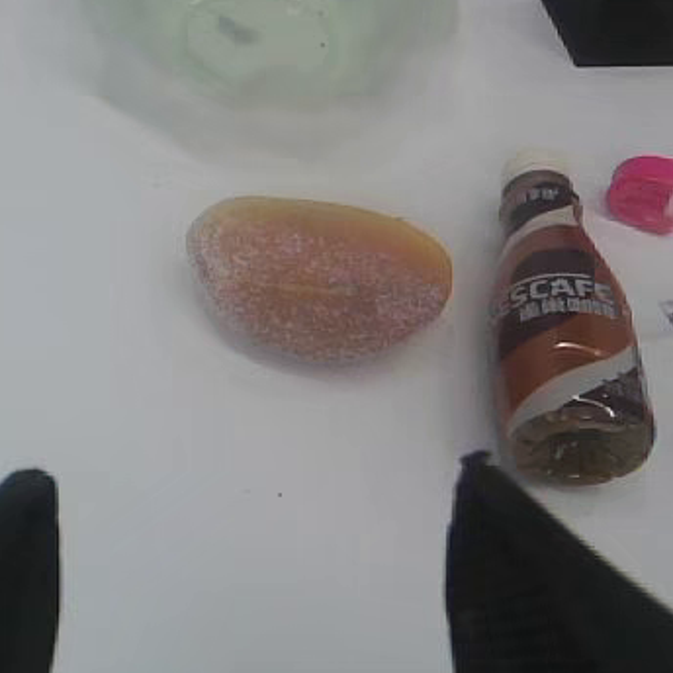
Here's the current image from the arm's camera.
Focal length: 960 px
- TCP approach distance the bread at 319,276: 26.3 cm
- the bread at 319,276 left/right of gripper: right
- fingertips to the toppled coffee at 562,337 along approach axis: 24.9 cm
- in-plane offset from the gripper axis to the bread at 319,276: 3.0 cm right, then 6.4 cm down
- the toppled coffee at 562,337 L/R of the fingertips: right
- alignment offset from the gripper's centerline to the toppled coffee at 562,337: 12.6 cm right, then 8.5 cm down
